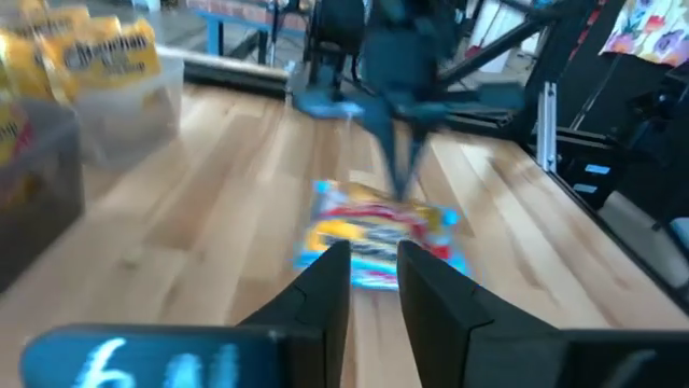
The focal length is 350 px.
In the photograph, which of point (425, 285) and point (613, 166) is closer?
point (425, 285)

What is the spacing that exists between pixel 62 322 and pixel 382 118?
25.4cm

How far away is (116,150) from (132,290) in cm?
18.0

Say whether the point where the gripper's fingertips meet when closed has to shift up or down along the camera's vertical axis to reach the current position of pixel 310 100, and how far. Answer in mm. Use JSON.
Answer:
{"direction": "up", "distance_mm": 102}

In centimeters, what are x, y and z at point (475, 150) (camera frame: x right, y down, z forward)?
(21.1, -7.7, 57.3)

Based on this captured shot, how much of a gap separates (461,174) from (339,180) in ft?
0.609

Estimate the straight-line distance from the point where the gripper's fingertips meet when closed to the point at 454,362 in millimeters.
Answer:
47

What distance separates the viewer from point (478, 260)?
0.334 m

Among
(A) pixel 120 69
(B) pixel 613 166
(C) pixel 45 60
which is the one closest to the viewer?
(C) pixel 45 60

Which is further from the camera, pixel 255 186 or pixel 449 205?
pixel 449 205

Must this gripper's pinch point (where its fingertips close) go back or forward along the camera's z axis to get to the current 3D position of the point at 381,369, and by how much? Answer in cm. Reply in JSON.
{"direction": "forward", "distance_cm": 11.2}

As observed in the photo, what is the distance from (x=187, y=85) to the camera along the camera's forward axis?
0.573 meters

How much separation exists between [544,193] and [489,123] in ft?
0.679

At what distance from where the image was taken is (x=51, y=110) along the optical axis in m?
0.255

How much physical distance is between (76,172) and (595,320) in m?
0.439

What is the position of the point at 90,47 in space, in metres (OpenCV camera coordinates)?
(-0.241, -0.140, 0.325)

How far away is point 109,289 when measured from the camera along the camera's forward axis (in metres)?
0.232

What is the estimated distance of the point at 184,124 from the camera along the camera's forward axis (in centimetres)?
45.6

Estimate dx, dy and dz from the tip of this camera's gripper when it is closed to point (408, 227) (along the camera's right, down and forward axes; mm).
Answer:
(42, 7, 184)

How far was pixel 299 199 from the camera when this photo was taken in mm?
362

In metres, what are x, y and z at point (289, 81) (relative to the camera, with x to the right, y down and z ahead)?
(-0.100, -0.201, 0.606)

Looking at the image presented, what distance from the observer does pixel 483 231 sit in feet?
1.236

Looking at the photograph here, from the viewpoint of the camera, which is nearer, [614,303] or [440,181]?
[614,303]

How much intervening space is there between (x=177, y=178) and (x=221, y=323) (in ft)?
0.604

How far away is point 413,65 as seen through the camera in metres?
0.242

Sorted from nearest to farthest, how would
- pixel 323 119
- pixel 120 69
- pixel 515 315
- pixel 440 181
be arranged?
pixel 515 315 → pixel 120 69 → pixel 440 181 → pixel 323 119

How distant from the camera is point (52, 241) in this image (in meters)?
0.251
